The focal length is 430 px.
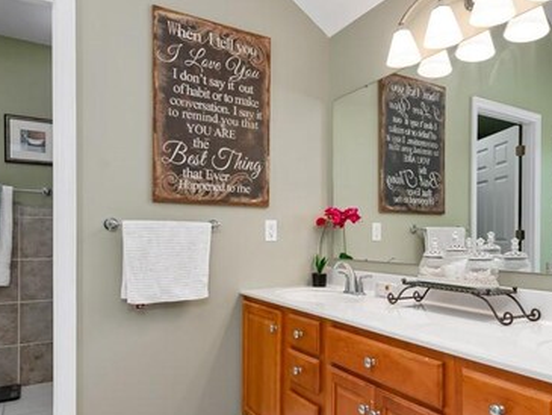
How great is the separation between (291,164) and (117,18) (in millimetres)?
1091

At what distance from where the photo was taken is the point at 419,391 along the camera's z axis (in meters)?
1.21

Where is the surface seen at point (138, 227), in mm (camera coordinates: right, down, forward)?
(-623, 102, 2076)

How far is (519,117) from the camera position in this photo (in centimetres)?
166

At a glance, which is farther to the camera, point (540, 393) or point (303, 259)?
point (303, 259)

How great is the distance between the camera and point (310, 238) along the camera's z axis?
8.46ft

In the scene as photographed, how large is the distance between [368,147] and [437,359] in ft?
4.89

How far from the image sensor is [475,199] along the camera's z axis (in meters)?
1.82

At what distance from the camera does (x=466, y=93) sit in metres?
1.89

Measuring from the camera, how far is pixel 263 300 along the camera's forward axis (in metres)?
2.11

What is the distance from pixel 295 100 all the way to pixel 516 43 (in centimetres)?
122

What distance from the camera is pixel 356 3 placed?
8.14ft

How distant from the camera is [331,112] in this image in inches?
105

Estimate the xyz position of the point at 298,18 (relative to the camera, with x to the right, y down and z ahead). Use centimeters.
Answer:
(15, -109, 263)

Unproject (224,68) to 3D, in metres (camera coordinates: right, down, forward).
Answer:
(-0.25, -0.71, 2.36)

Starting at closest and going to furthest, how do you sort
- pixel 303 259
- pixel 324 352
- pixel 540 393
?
pixel 540 393 → pixel 324 352 → pixel 303 259

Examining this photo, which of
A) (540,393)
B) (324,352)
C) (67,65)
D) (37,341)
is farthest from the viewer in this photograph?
(37,341)

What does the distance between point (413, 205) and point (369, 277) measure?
0.46 meters

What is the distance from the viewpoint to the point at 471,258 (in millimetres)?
1724

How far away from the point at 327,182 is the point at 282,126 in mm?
429

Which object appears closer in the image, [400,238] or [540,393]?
[540,393]

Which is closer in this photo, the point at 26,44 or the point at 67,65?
the point at 67,65

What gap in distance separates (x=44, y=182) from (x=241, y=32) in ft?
6.55
